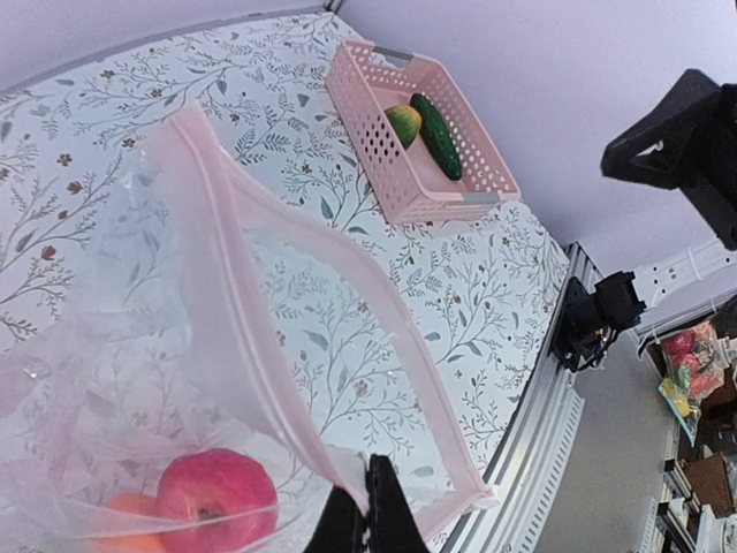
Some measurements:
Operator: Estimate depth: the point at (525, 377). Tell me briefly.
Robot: Roughly 19.7 inches from the viewpoint.
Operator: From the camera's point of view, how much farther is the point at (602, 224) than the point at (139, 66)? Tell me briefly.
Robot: Just about 11.4 inches.
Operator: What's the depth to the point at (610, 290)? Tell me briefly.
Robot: I'd estimate 20.5 inches.
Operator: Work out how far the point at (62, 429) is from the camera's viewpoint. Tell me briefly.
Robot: 8.7 inches.
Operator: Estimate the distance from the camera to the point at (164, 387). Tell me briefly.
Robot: That's 11.1 inches.
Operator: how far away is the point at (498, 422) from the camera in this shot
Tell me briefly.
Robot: About 17.5 inches from the camera.
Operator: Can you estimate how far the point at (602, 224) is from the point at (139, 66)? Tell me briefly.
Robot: About 33.3 inches apart.
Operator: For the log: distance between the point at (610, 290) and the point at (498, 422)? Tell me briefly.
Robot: The distance is about 10.8 inches.
